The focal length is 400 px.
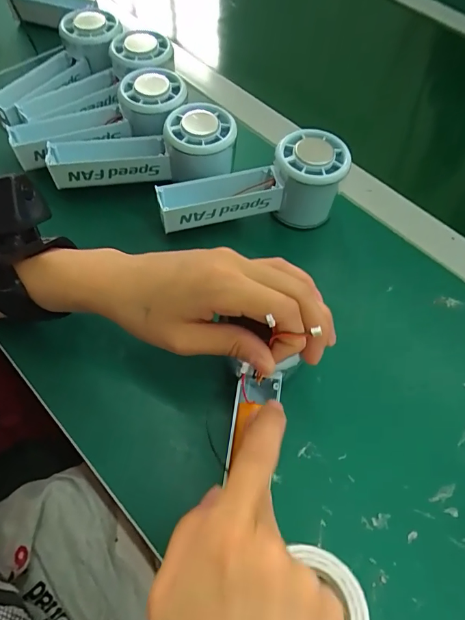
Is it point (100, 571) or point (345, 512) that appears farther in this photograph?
point (100, 571)

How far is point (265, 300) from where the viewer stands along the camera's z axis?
0.198m

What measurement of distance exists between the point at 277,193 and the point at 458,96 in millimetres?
923

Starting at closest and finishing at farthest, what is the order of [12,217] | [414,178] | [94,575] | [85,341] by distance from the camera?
[12,217]
[85,341]
[94,575]
[414,178]

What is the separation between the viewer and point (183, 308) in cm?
19.7

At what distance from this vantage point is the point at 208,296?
19.2cm

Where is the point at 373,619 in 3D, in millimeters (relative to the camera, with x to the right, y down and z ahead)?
(77, 168, 216)

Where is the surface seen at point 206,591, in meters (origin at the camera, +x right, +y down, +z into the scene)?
(-0.010, 0.106, 0.150)

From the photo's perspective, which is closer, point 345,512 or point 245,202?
point 345,512

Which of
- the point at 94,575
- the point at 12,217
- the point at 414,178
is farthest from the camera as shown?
the point at 414,178

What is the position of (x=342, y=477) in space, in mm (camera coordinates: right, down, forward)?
(69, 105, 249)

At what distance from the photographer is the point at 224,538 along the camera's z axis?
0.509 ft

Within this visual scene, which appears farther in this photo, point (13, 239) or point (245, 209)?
point (245, 209)

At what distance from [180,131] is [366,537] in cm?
31.0

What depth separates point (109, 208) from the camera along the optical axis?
339mm

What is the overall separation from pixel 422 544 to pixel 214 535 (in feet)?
0.486

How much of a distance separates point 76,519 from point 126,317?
24.2 centimetres

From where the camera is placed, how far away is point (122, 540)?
36.4 centimetres

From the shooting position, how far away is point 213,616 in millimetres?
144

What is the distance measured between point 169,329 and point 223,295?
3.5 cm

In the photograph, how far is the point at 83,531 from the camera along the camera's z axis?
349mm

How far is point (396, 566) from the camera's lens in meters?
0.227

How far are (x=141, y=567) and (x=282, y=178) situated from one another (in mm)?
355
